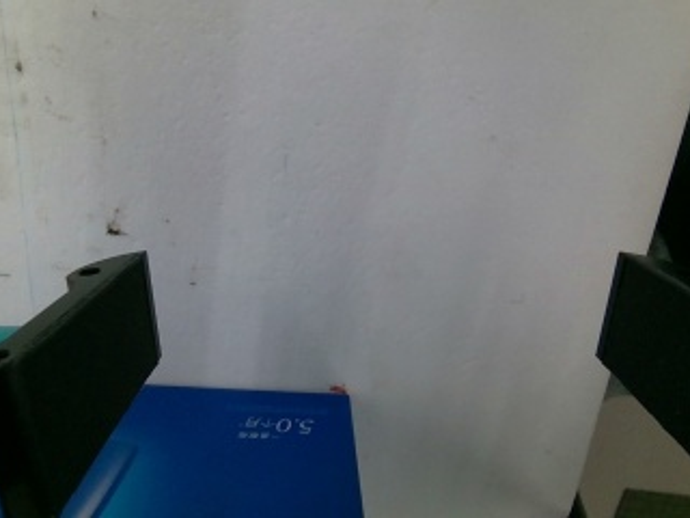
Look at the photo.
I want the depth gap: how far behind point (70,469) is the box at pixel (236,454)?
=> 0.127 metres
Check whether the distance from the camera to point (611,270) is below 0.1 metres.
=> No
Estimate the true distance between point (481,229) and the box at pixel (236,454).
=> 0.149 metres
